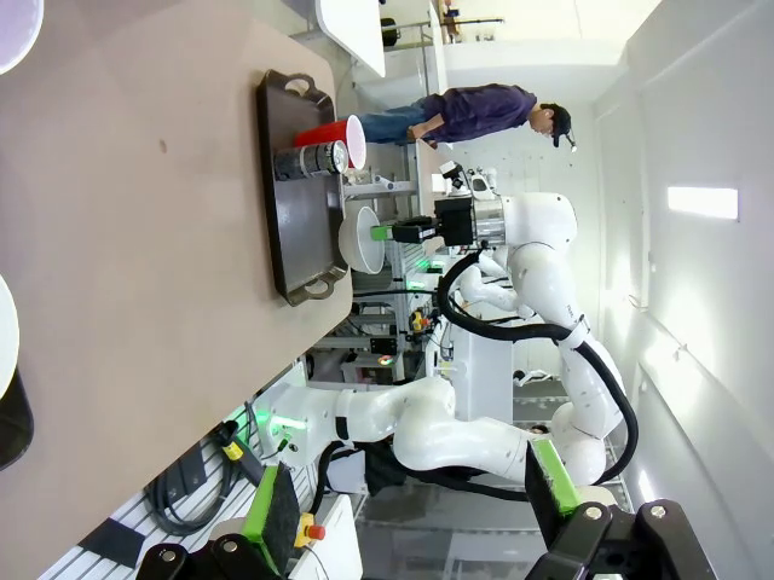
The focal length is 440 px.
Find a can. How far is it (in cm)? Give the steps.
Pixel: (321, 160)
Edge pixels: (275, 167), (348, 155)
Span in the image = √((348 − 275)² + (167 − 155)²) = 74 px
True span ≈ 11.6 cm
Distance from the camera = focal length × true span / span in the image = 440 × 11.6 / 74 = 69.0 cm
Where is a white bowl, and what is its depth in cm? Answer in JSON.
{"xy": [356, 236], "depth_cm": 73.6}
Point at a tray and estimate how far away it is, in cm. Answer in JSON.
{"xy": [305, 208], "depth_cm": 78.8}
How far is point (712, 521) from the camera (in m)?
1.95
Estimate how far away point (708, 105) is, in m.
2.11
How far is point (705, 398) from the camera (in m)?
2.30
